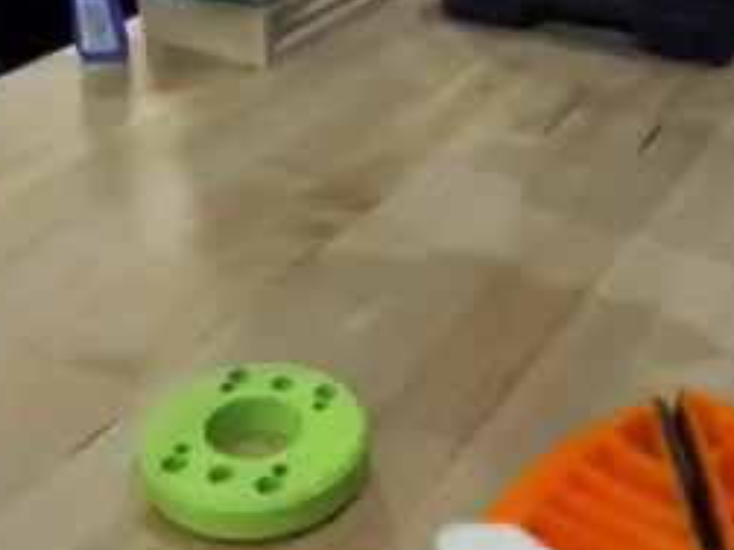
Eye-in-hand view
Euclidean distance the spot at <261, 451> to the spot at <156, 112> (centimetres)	35
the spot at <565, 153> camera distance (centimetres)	67
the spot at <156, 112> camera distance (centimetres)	72
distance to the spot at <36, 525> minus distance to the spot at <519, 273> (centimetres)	-15
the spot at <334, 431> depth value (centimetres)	41
